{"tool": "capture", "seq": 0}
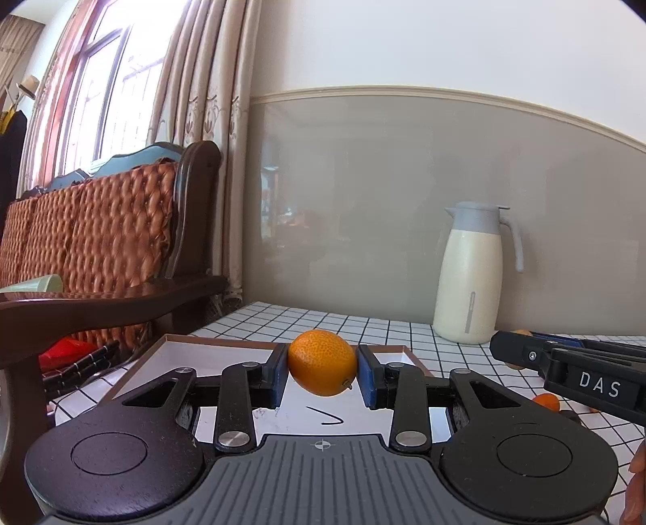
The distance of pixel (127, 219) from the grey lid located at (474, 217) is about 77.7 centimetres.
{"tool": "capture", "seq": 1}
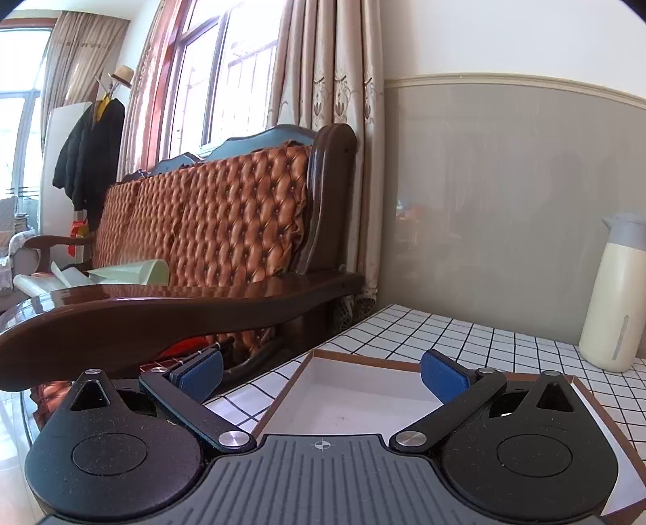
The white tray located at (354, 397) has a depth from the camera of 30.9 centimetres.
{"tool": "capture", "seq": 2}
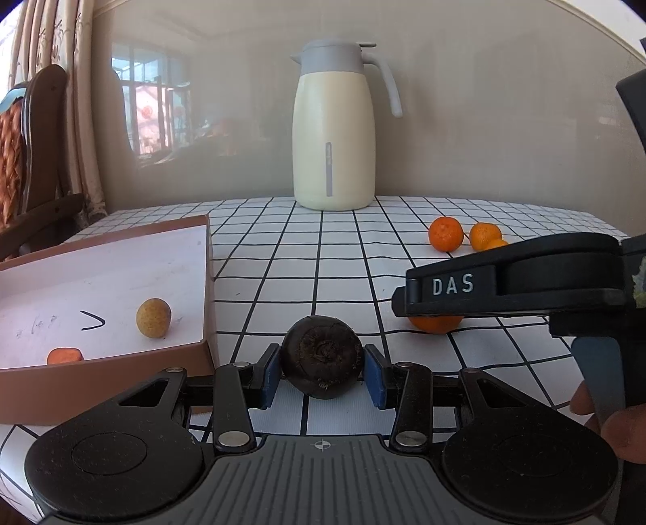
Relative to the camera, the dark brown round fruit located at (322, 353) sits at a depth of 13.6 centimetres.
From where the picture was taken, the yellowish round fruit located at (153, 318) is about 17.6 centimetres away.
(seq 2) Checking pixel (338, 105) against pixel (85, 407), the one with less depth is pixel (85, 407).
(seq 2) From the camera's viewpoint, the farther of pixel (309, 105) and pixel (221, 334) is pixel (309, 105).
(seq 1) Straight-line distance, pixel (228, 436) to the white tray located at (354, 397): 27.1 centimetres.
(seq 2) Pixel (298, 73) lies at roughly 46.3 centimetres from the camera.
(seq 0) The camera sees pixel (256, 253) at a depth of 76.6 centimetres.
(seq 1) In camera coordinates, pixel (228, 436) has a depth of 6.1 centimetres.
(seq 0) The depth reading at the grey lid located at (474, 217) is 50.0 centimetres.
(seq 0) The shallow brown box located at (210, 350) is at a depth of 36.7 centimetres.
